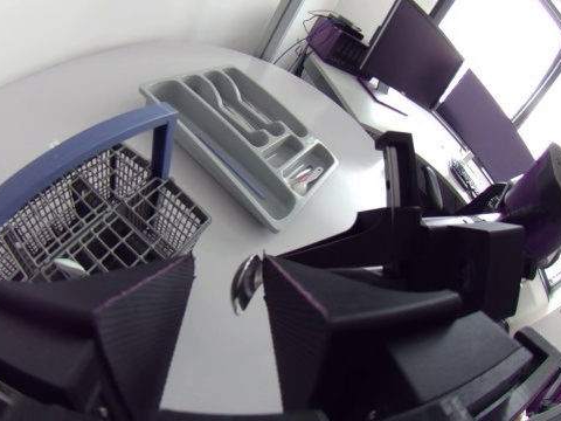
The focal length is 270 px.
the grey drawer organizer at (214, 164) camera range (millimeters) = 393
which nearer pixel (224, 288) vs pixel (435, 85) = pixel (224, 288)
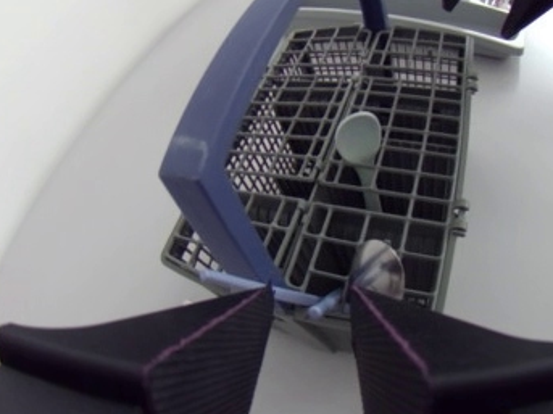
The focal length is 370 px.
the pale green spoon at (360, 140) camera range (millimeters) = 179
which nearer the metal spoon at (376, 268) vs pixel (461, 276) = metal spoon at (376, 268)
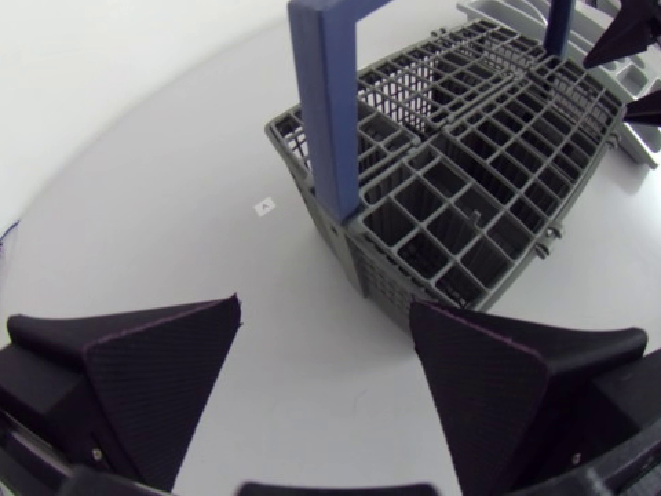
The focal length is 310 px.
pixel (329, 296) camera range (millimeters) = 242
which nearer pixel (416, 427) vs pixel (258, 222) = pixel (416, 427)
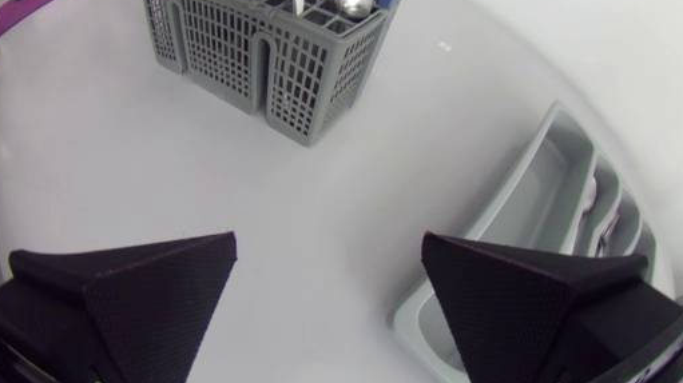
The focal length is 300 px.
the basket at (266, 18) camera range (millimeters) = 164
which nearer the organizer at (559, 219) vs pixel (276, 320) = pixel (276, 320)
